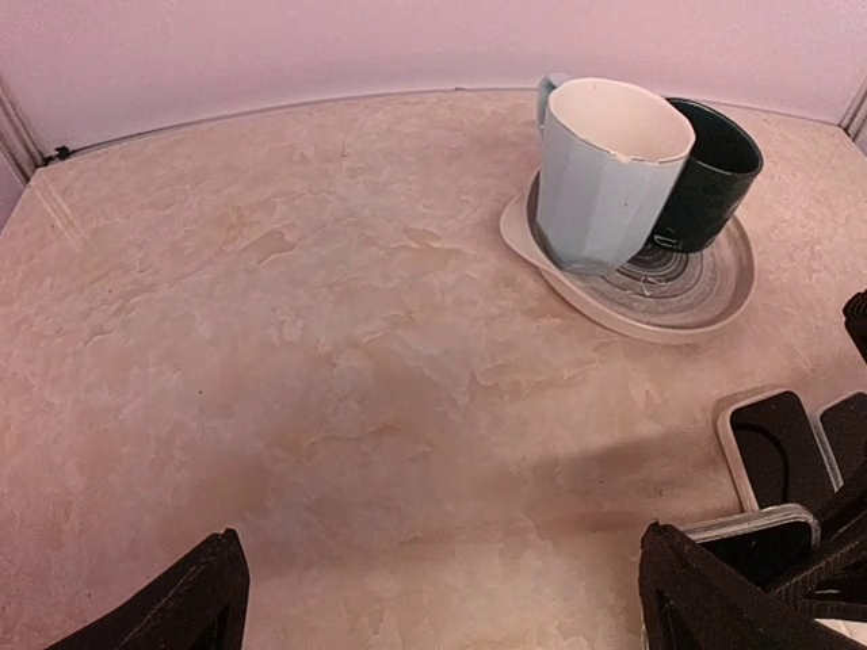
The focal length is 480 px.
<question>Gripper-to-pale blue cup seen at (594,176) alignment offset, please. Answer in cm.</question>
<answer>8.0 centimetres right and 5.6 centimetres up</answer>
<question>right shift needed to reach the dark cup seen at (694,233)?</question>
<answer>yes</answer>
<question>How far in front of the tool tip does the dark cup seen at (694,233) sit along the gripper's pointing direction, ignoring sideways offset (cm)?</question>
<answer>23.7 centimetres</answer>
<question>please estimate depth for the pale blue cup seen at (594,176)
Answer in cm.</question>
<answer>22.6 centimetres</answer>
